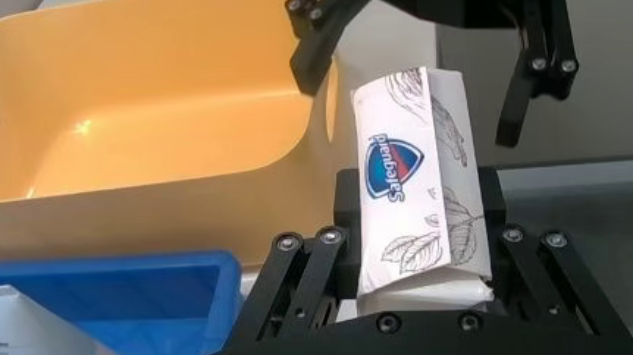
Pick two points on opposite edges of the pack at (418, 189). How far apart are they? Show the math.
Real size ~ 3.1 cm
Edge pixels: (359, 192), (477, 187)
Size in the image = sqrt((477 - 359)**2 + (192 - 187)**2) = 118 px
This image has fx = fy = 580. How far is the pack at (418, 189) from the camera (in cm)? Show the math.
Distance = focal length * real size / size in the image = 580 * 3.1 / 118 = 15.2 cm
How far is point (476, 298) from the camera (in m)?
0.142
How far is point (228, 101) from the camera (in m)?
0.496
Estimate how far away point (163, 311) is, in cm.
37.6
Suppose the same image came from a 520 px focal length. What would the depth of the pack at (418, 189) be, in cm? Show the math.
Distance = focal length * real size / size in the image = 520 * 3.1 / 118 = 13.7 cm
